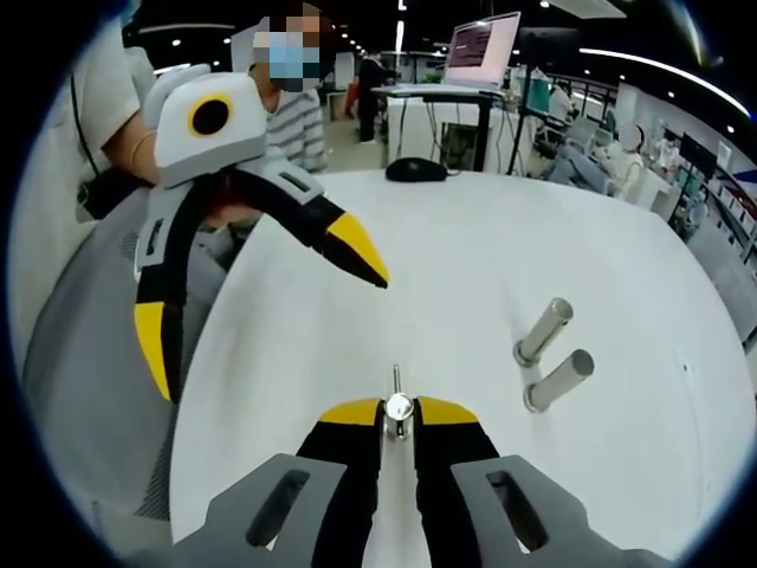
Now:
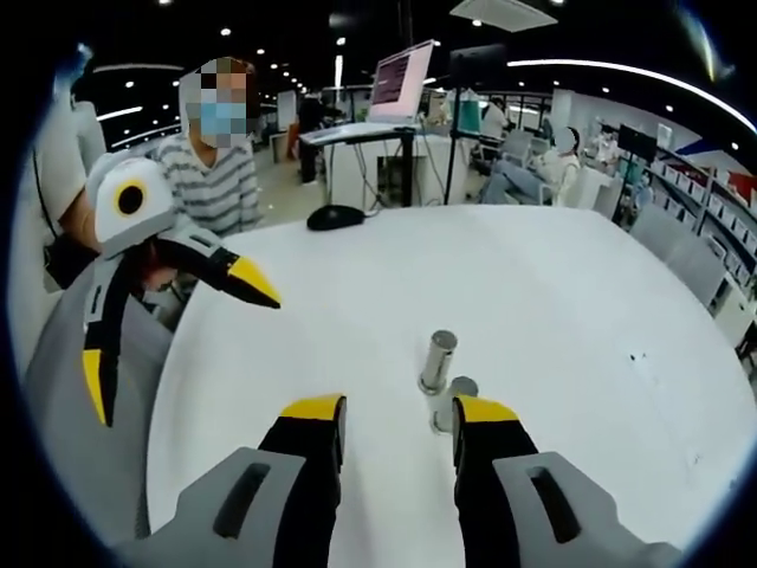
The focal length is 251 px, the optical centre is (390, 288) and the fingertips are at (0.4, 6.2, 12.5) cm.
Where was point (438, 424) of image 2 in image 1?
[532, 399]
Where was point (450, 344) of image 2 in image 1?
[567, 314]
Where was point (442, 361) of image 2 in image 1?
[554, 331]
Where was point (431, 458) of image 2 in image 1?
[520, 436]
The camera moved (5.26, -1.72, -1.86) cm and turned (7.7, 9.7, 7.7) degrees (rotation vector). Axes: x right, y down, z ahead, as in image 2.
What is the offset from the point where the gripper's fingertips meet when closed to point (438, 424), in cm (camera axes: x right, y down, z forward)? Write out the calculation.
Match in image 1: (532, 399)
Lens distortion: too large to triangulate
Depth by eye ≈ 17.3 cm
Right of the camera ≈ 3.7 cm
Down from the camera ≈ 10.6 cm
From the fingertips = (right, down, depth) - fingertips = (3.7, 10.6, 17.3) - (0.4, 6.2, 12.5) = (3.3, 4.4, 4.8) cm
Would the fingertips close on that exact spot? no
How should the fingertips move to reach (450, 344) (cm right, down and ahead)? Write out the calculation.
Match in image 1: (567, 314)
Lens distortion: too large to triangulate
Depth by eye ≈ 17.0 cm
Right of the camera ≈ 4.2 cm
Down from the camera ≈ 4.0 cm
From the fingertips = (right, down, depth) - fingertips = (4.2, 4.0, 17.0) - (0.4, 6.2, 12.5) = (3.8, -2.2, 4.5) cm
Would the fingertips close on that exact spot? no
